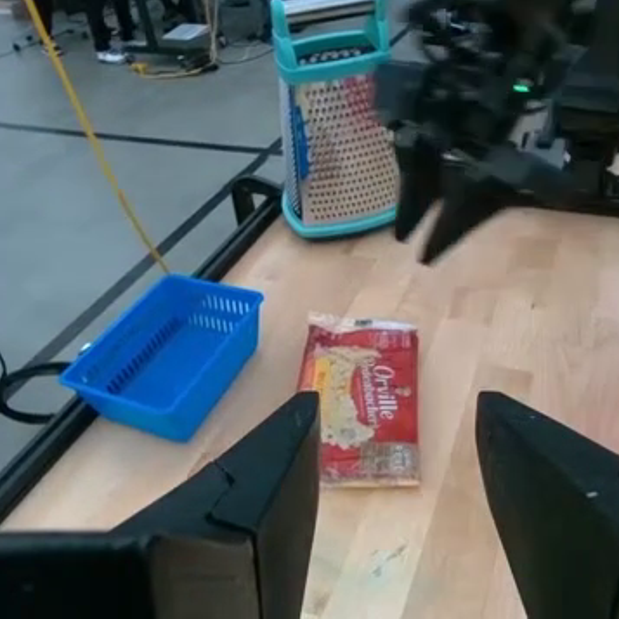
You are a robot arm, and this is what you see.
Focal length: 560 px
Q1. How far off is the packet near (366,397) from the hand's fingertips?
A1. The fingertips are 35.1cm from the packet near (366,397).

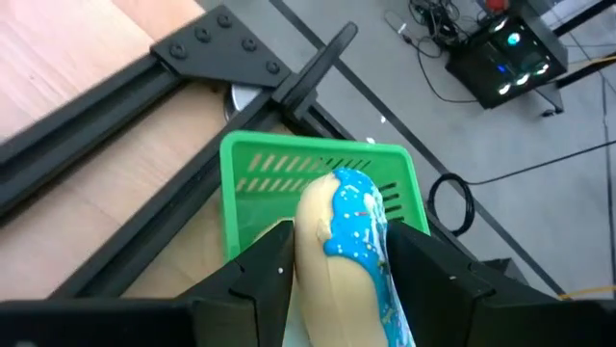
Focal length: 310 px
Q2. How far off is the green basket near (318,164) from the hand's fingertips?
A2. The fingertips are 7.0cm from the green basket near (318,164).

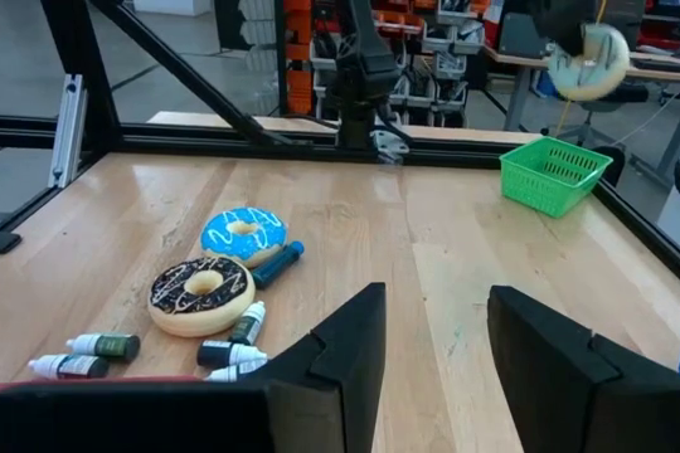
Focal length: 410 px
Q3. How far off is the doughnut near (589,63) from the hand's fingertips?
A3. The fingertips are 44.8cm from the doughnut near (589,63).

